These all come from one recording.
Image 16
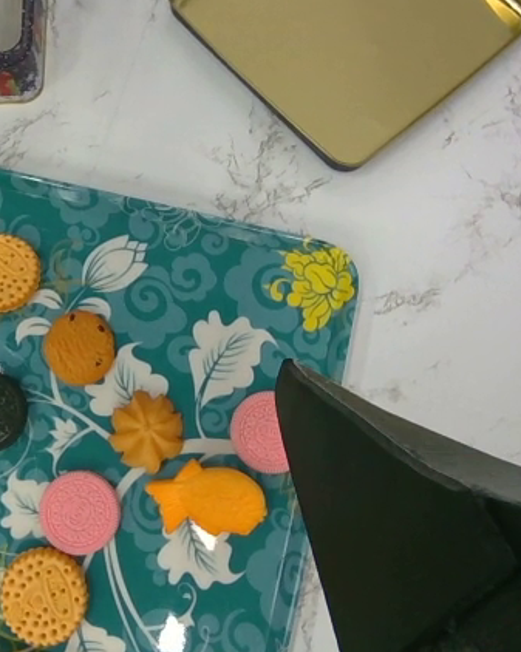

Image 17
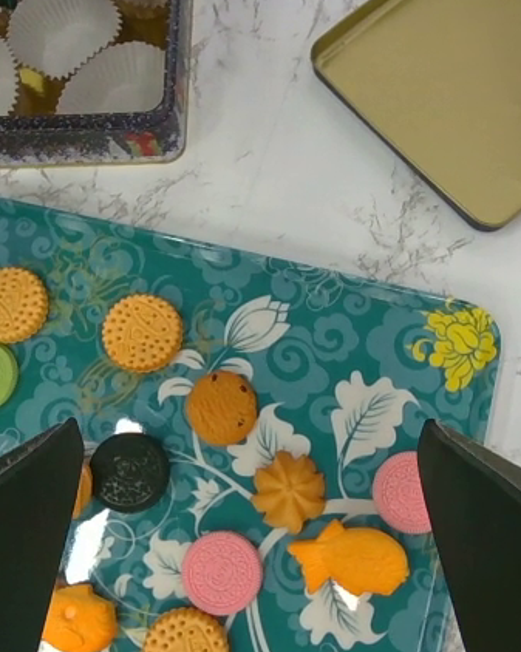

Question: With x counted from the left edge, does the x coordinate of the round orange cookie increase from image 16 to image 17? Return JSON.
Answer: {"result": "yes"}

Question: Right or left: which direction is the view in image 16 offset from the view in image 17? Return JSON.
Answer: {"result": "right"}

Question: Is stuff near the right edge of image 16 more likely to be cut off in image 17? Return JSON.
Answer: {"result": "yes"}

